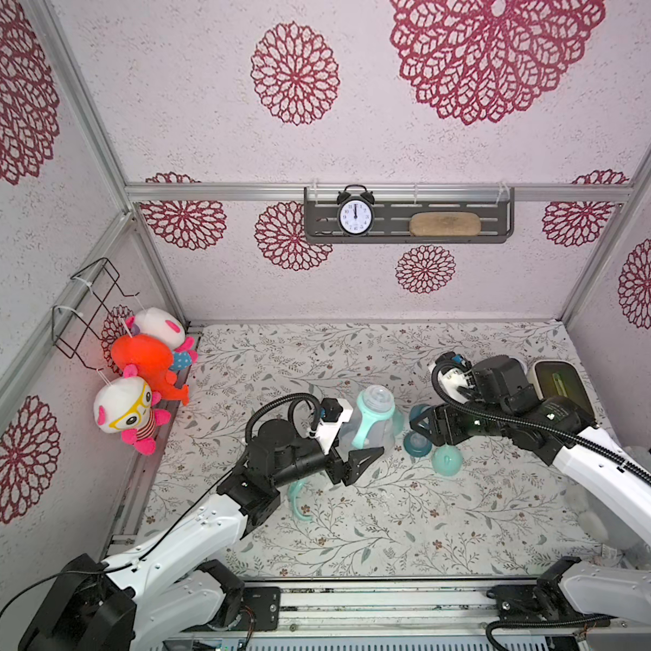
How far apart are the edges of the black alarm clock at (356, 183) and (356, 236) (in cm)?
12.6
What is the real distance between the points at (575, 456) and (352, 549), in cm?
51.4
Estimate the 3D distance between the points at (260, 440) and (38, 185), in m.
0.608
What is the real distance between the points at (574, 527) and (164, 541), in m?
0.796
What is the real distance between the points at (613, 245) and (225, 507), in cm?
109.4
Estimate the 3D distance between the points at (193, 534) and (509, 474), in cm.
70.0
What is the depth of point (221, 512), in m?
0.560
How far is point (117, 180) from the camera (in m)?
0.902
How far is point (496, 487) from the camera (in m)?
0.913
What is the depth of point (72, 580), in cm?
42.2
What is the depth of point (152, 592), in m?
0.460
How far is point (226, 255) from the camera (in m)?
1.100
